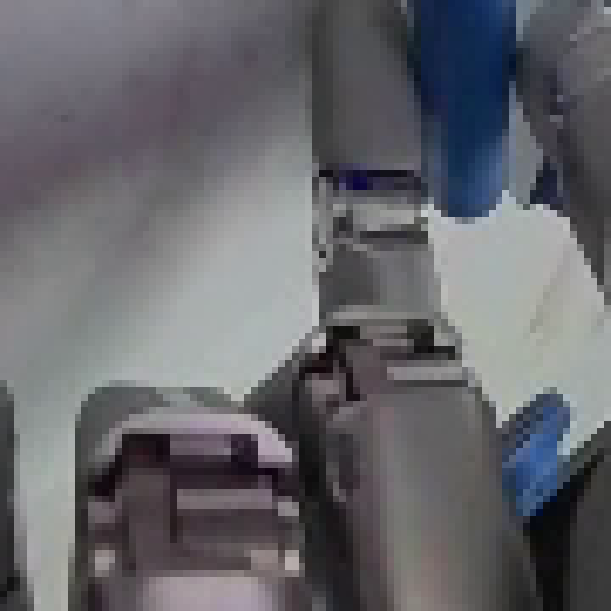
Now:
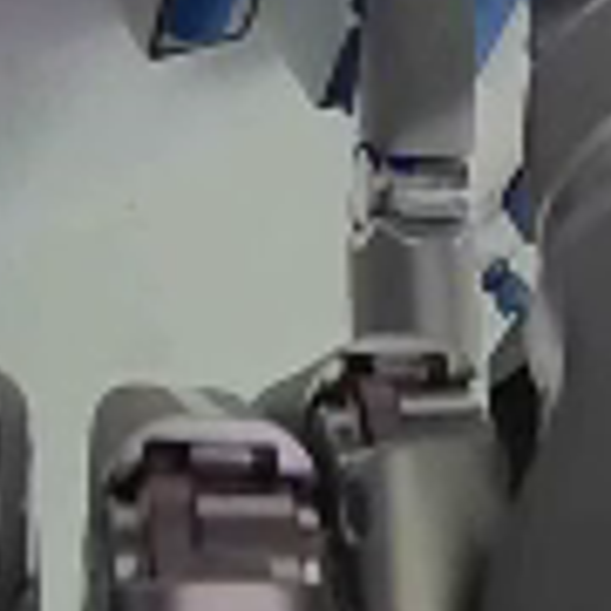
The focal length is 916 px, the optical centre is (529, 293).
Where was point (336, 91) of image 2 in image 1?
[546, 194]
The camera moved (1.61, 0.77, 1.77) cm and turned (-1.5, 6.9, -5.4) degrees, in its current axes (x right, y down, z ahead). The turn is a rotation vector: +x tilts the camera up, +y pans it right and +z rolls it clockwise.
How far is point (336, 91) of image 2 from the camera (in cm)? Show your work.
Match in image 1: (546, 194)
Lens distortion: too large to triangulate
Depth by eye ≈ 15.8 cm
